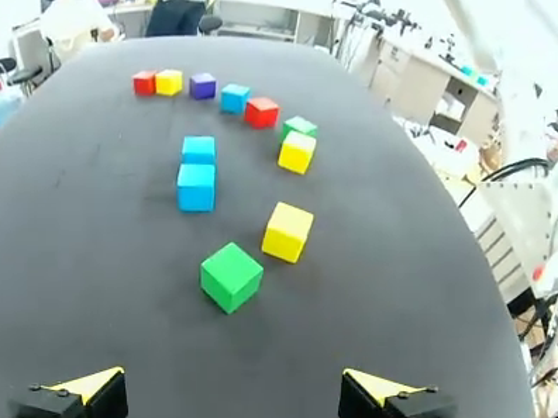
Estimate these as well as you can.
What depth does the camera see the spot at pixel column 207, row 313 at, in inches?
About 7.6 in
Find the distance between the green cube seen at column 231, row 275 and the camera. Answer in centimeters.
About 18.6 cm
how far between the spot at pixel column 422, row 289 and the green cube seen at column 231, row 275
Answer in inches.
About 7.2 in
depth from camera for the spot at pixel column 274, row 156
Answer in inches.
About 13.3 in
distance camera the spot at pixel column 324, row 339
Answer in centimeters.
About 19.7 cm
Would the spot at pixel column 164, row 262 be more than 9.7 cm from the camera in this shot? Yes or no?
Yes
